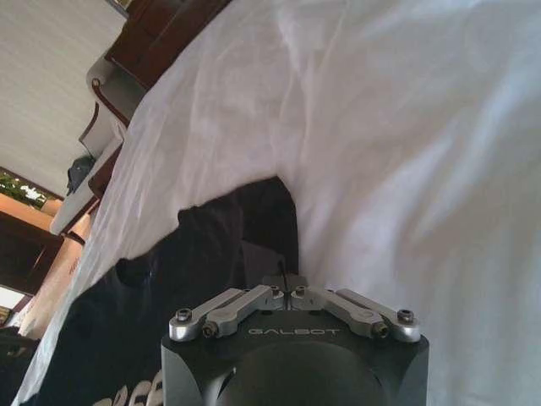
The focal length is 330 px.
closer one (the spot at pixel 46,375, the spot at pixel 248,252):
spot at pixel 248,252
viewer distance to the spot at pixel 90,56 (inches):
119.5
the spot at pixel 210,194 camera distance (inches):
18.2
